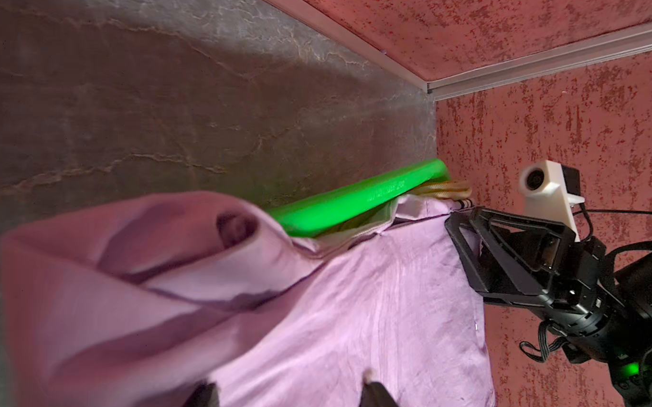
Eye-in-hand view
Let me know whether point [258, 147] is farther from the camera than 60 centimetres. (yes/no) No.
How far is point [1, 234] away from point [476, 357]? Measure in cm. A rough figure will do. About 40 centimetres.
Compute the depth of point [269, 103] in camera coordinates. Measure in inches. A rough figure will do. About 11 inches.
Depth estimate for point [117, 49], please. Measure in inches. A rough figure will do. About 7 inches.
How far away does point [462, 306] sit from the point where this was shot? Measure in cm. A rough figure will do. About 34 centimetres.
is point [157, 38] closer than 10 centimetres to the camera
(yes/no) No.
